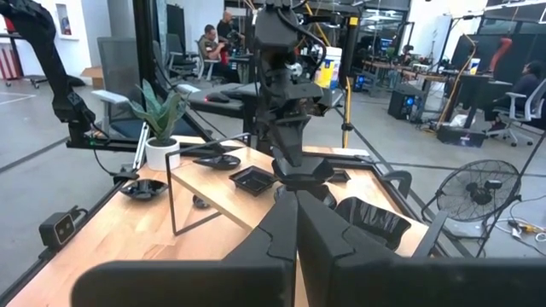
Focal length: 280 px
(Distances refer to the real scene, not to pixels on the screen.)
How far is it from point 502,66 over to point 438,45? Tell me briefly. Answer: About 120 cm.
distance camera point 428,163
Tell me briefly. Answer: 314 cm.
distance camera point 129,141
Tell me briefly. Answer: About 92 cm from the camera.
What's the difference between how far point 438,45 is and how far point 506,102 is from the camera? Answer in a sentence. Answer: It's 99 cm deeper.
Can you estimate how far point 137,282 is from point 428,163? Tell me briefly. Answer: Around 361 cm.
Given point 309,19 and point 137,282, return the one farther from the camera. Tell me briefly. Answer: Probably point 309,19.
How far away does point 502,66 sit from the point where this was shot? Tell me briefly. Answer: Close to 365 cm.
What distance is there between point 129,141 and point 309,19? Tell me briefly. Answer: Just about 102 cm.
